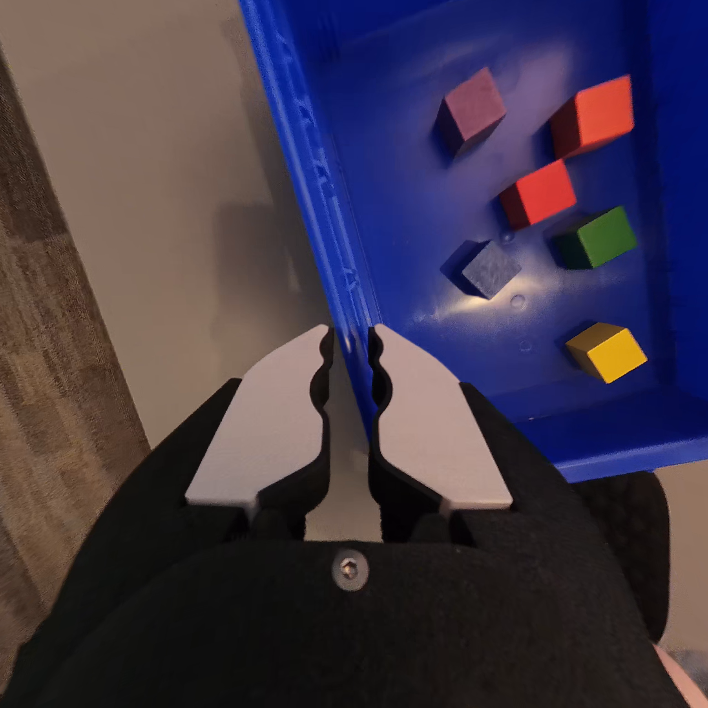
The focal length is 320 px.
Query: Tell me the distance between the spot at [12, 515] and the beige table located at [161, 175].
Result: It's about 172.1 cm.
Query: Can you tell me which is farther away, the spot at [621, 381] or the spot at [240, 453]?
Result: The spot at [621, 381], it's more distant.
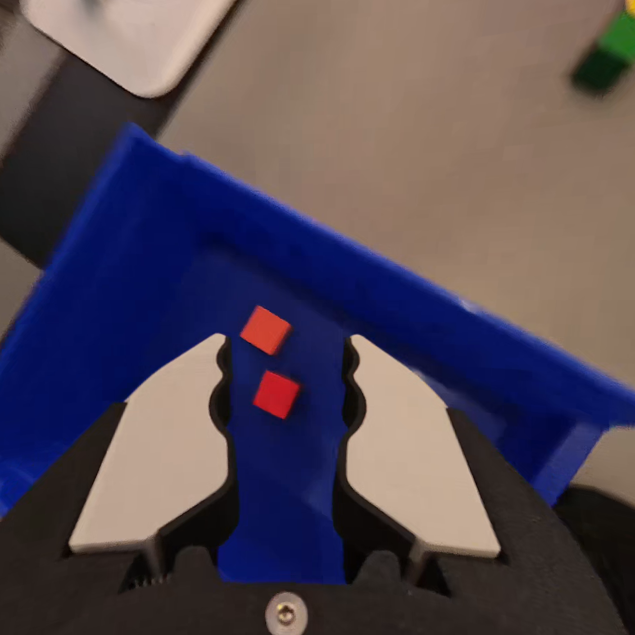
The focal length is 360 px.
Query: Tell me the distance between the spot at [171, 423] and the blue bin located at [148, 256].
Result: It's about 18.8 cm.
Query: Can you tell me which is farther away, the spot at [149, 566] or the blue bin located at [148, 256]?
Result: The blue bin located at [148, 256], it's more distant.
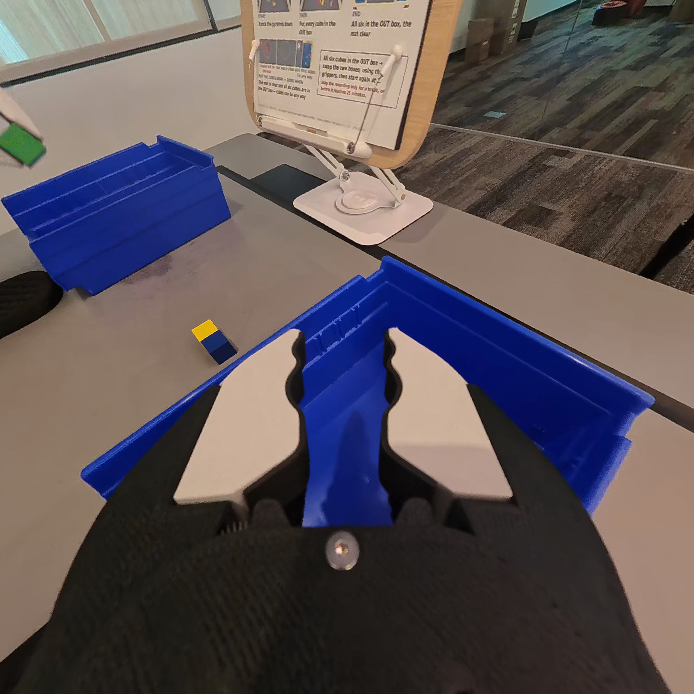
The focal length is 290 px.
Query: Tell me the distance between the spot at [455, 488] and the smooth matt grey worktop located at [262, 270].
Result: It's about 43.9 cm.
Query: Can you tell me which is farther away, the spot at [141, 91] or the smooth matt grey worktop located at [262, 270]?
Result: The spot at [141, 91], it's more distant.
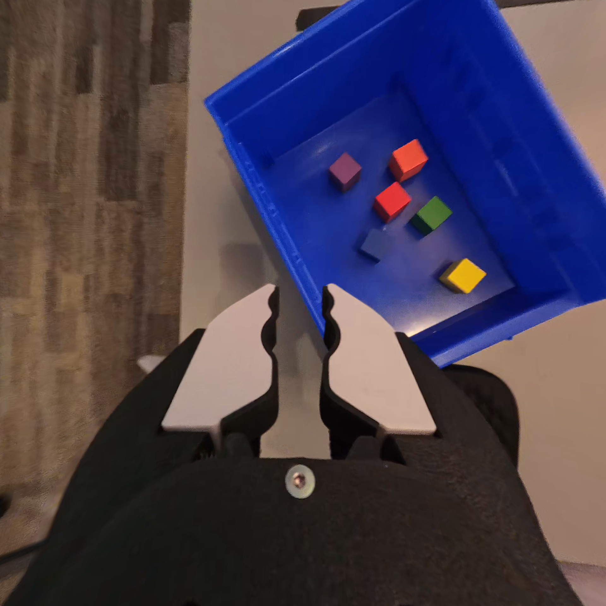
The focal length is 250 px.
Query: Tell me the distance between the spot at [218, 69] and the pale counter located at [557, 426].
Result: It's about 55.4 cm.
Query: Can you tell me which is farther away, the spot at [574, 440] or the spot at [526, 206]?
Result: The spot at [574, 440], it's more distant.
